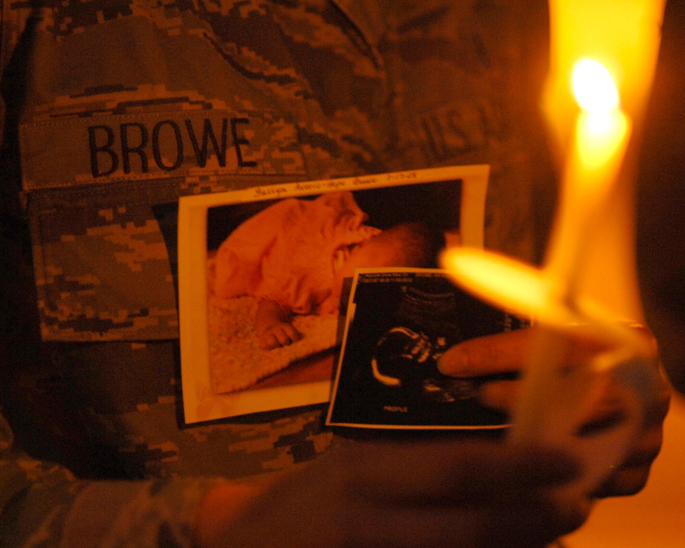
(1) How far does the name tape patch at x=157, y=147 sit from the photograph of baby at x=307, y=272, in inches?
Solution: about 3.1 in
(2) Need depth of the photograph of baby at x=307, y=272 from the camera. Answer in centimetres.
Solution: about 25.5 cm
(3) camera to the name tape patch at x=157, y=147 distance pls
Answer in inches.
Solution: about 9.7 in
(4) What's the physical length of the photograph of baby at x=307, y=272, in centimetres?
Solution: about 12.1 cm
